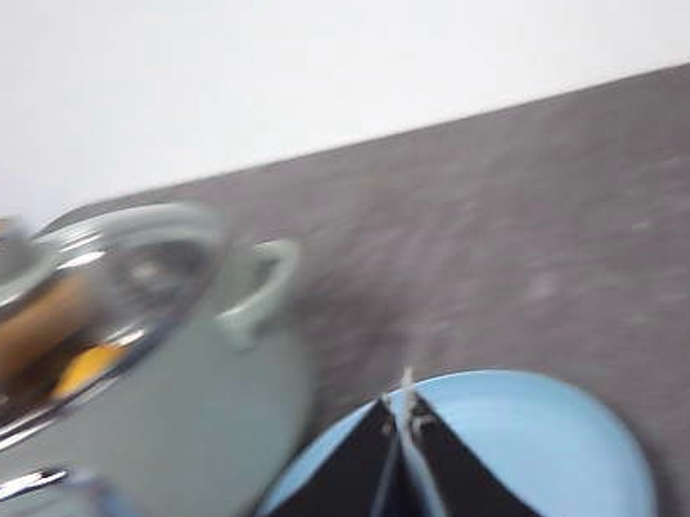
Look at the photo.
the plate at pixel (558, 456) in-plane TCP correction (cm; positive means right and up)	[8, -16]
